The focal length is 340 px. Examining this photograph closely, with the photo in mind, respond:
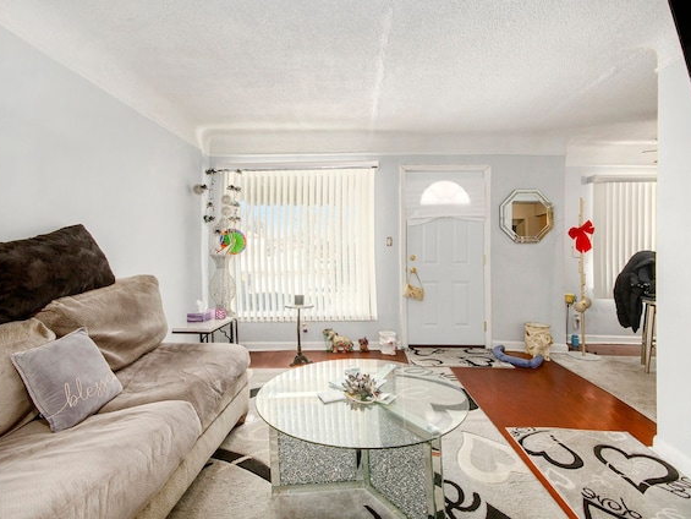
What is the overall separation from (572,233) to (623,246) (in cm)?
102

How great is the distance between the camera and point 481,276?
4009mm

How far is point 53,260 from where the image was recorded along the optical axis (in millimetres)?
1732

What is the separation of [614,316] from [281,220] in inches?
169

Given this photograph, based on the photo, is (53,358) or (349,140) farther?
(349,140)

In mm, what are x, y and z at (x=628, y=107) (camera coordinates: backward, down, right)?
(-3064, -1400, 2599)

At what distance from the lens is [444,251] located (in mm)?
4031

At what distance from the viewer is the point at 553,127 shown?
360cm

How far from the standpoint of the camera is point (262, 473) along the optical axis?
1.79 metres

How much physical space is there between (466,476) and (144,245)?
2.85 metres

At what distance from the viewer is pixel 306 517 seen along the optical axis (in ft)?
4.88

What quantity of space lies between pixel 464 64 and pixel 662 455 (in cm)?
270

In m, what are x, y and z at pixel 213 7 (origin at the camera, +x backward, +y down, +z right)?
(-1.85, -1.35, -0.71)

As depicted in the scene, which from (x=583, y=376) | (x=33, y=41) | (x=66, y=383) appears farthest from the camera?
(x=583, y=376)

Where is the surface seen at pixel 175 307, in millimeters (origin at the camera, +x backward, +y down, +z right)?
(-3372, 472, -1660)

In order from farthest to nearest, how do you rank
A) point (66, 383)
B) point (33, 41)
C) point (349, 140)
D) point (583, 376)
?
point (349, 140), point (583, 376), point (33, 41), point (66, 383)

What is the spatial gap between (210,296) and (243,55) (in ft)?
8.45

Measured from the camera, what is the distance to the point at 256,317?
4070mm

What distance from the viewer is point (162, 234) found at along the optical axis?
10.3 ft

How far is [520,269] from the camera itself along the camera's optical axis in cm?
395

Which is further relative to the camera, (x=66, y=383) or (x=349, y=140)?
(x=349, y=140)

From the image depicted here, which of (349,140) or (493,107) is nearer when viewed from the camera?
(493,107)

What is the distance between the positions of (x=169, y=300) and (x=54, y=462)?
230 centimetres
